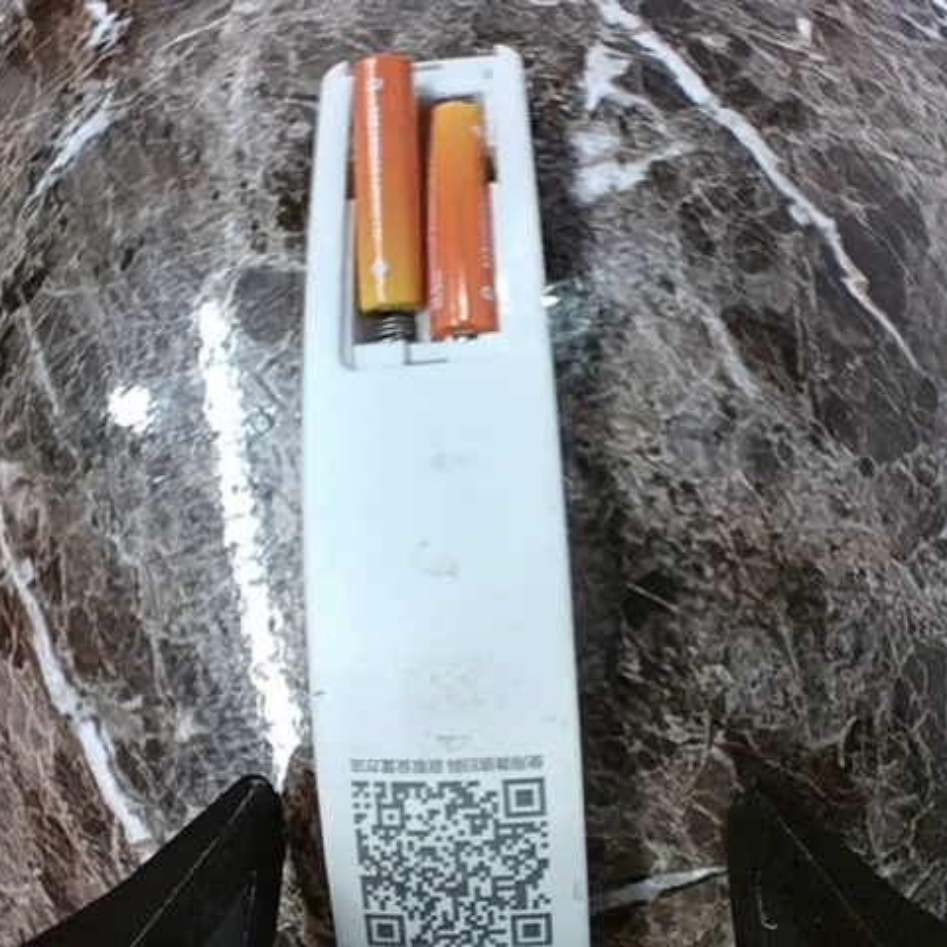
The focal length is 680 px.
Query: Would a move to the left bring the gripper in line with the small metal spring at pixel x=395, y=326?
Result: yes
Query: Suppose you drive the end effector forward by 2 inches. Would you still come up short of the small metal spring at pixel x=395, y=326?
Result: no
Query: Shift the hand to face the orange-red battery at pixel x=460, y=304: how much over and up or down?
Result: You'd go 0.3 inches left and 2.7 inches up.
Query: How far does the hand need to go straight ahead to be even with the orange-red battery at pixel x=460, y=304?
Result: Looks like 1.3 inches.
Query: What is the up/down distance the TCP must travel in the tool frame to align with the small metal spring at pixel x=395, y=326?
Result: Estimate: 2.6 inches up.
